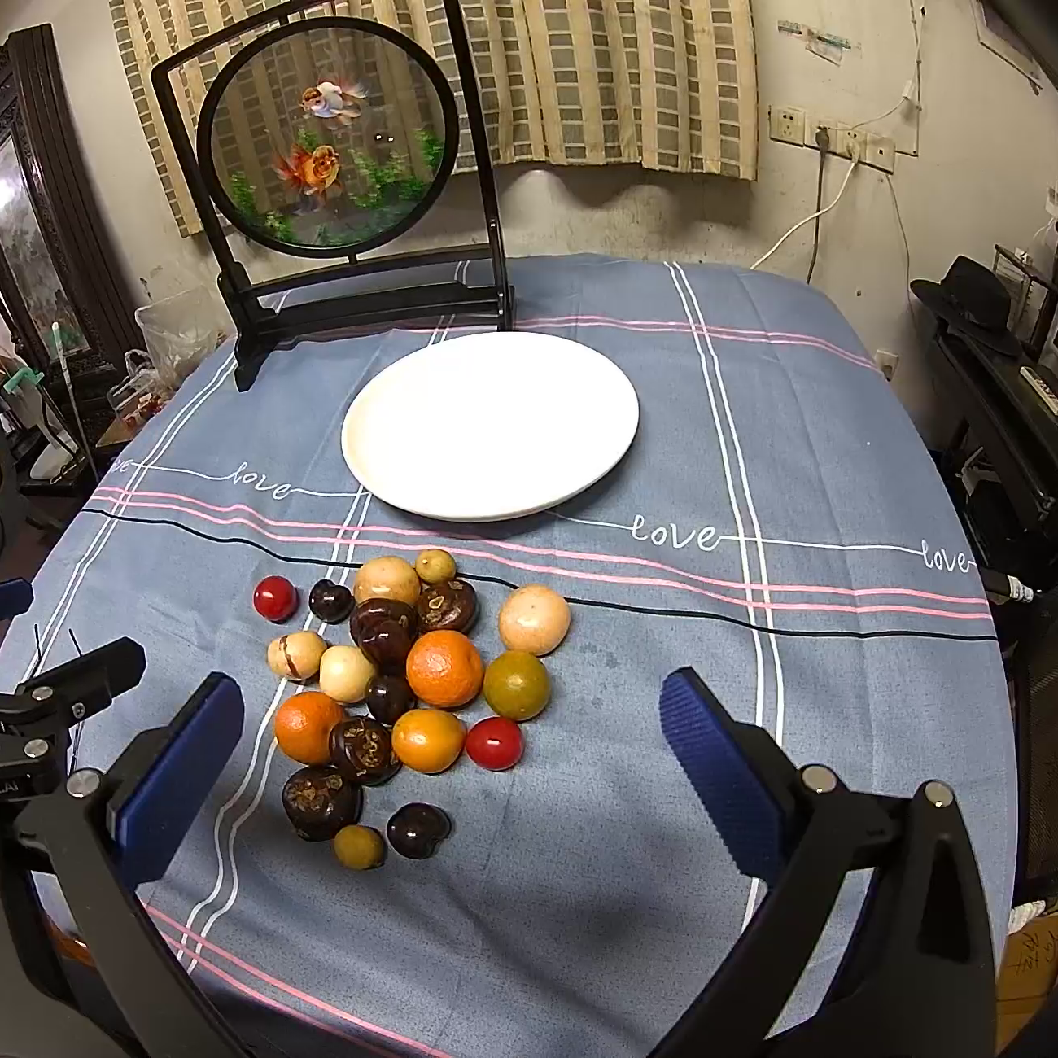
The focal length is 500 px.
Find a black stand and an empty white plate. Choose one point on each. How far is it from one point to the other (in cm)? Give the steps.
Black stand: at (330, 130), depth ~ 39.3 cm
Empty white plate: at (492, 425), depth ~ 44.3 cm
Offset in the image plane ~ 37.0 cm
Depth offset = 44.3 - 39.3 = 5.0 cm
Straight-line distance = sqrt(offset in the image plane**2 + depth offset**2) = sqrt(37.0**2 + 5.0**2) = 37.3 cm
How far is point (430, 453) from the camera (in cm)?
43.3
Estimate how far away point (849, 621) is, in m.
0.26
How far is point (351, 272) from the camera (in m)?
0.53
